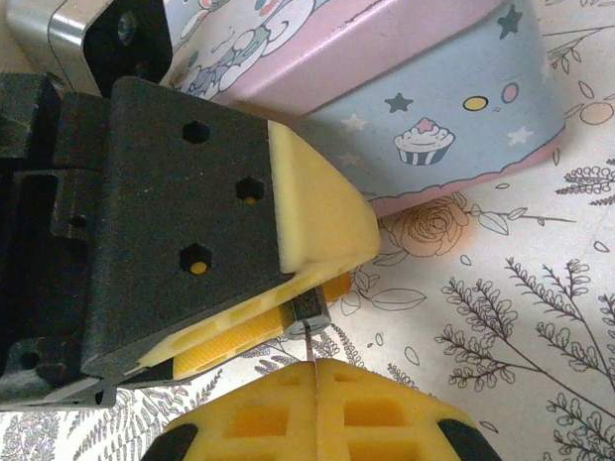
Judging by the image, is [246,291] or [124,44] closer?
[246,291]

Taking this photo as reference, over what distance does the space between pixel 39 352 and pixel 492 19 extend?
11.3 centimetres

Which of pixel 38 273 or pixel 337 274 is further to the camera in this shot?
pixel 337 274

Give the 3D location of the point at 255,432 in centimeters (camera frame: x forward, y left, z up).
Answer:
(7.4, 1.0, -3.9)

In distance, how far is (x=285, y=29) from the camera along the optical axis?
3.96 inches

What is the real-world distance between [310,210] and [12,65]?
0.092m

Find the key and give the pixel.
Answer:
(310, 353)

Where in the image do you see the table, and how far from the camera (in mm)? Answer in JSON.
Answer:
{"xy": [507, 321], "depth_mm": 115}

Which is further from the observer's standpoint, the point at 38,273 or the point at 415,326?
the point at 415,326

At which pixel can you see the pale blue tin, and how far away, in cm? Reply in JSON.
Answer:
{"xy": [437, 103], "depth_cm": 10.1}

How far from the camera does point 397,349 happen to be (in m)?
0.131

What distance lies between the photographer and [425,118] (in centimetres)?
10.5

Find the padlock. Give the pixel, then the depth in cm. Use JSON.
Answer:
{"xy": [310, 310], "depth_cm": 10.0}

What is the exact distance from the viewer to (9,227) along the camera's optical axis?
7.3 centimetres

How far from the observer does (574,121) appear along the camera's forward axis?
0.131m

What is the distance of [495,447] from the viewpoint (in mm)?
103

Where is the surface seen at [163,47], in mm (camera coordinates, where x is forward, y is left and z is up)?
(139, 52, 66)

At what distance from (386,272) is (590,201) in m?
0.069

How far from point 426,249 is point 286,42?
85mm

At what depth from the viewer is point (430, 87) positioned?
97 mm

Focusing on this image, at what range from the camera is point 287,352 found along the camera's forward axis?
0.512 ft
